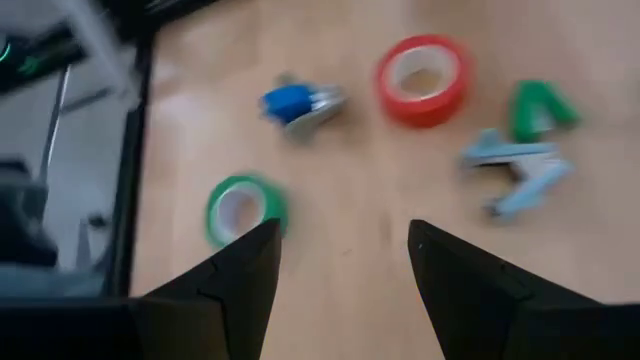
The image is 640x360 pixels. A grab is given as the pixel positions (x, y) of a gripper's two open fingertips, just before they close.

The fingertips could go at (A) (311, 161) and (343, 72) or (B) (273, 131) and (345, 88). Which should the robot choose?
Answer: B

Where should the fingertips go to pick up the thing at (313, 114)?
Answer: [[293, 160], [311, 73]]

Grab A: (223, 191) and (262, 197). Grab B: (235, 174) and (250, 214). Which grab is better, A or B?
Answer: B

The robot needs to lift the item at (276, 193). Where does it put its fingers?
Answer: [[227, 175], [258, 249]]

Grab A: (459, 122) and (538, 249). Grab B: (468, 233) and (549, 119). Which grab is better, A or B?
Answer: A

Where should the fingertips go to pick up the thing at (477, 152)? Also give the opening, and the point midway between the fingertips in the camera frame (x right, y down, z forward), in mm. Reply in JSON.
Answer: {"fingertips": [[453, 146], [575, 197]], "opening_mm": 71, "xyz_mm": [116, -6, 195]}

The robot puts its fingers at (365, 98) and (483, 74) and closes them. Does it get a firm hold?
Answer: Yes

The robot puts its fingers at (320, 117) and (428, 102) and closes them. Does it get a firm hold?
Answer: No

